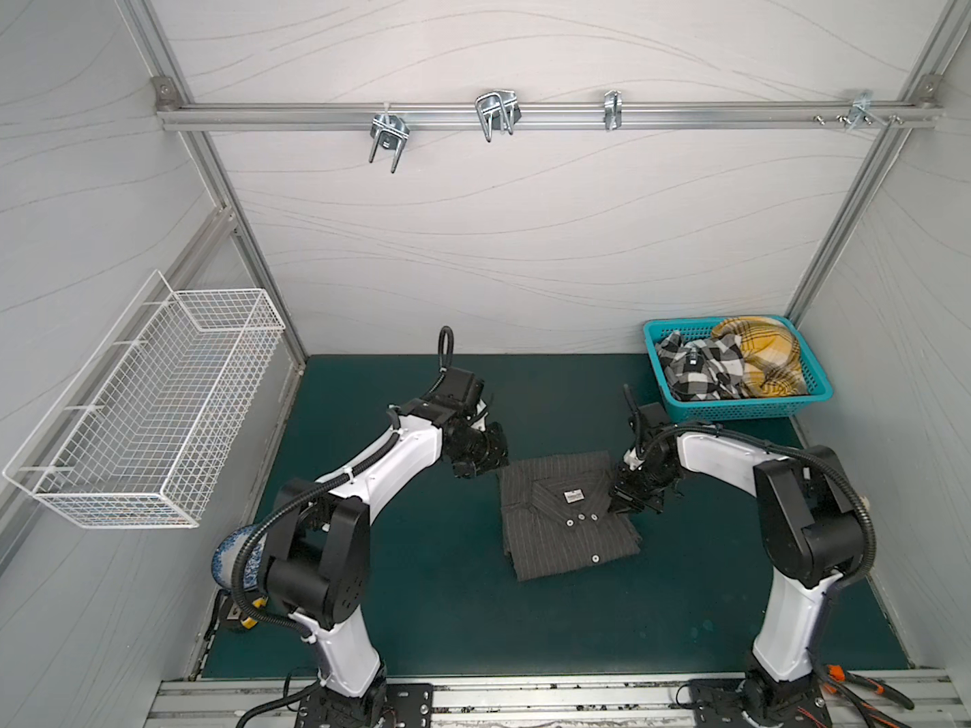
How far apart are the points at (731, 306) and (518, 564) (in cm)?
79.0
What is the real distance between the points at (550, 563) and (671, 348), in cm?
57.4
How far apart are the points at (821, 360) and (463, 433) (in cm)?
85.1
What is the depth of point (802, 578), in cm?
52.6
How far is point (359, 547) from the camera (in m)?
0.473
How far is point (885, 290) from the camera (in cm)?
91.3
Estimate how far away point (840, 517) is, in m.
0.540
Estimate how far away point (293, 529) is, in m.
0.486
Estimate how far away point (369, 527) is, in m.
0.488
